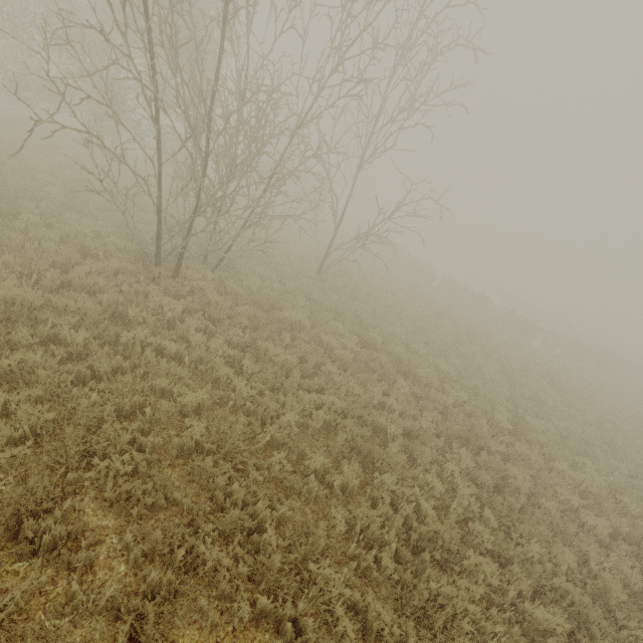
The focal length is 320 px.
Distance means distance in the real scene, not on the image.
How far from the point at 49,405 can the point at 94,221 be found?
7583mm

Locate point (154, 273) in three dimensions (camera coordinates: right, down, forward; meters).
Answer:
(-4.81, -1.37, 9.25)

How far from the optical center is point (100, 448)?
4305 mm

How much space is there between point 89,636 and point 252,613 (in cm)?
160

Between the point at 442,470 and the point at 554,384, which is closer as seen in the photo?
the point at 442,470

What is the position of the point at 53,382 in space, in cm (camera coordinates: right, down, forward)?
(-408, 93, 490)

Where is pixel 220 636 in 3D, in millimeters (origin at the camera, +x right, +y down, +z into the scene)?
(-1083, 3377, 3447)

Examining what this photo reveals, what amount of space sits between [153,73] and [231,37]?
320 cm

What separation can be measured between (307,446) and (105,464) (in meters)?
3.29

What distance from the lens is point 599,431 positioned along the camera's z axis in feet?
44.6

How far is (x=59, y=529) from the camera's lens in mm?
3410

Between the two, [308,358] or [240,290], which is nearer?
[308,358]

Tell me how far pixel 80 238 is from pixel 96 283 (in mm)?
2055

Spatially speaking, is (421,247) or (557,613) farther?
(421,247)

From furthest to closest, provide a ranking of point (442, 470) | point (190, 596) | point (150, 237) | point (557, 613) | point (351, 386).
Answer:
point (150, 237), point (351, 386), point (442, 470), point (557, 613), point (190, 596)

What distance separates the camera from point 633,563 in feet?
22.8

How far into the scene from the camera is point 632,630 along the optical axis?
555 cm

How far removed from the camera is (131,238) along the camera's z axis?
9953 millimetres

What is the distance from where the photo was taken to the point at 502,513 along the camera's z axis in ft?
20.7

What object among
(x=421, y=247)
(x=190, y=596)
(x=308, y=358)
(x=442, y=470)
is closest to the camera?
(x=190, y=596)

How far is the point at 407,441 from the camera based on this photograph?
717 centimetres

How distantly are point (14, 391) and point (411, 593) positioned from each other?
6.36m

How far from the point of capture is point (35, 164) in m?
12.0
